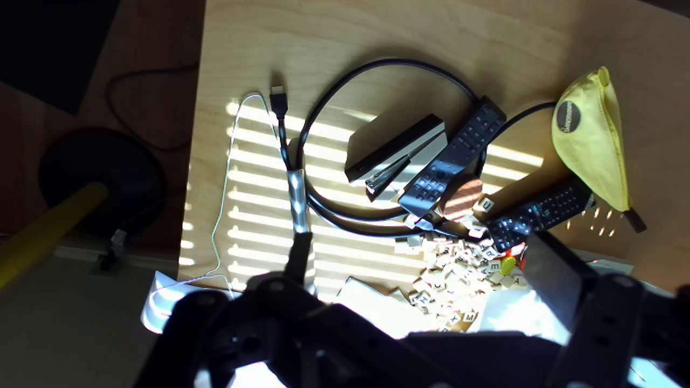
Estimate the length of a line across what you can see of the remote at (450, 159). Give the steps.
Physical size ≈ 17.6 cm
Edge pixels: (407, 210), (496, 107)
Apparent size = √((496 − 407)² + (210 − 107)²) = 136 px
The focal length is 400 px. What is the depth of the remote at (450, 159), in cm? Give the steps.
Distance from the camera = focal length × physical size ÷ apparent size = 400 × 17.6 ÷ 136 = 51.8 cm
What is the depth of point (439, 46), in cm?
48.9
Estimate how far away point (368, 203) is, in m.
0.56
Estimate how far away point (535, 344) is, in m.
0.09
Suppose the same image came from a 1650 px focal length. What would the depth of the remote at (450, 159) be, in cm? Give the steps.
Distance from the camera = focal length × physical size ÷ apparent size = 1650 × 17.6 ÷ 136 = 213.5 cm
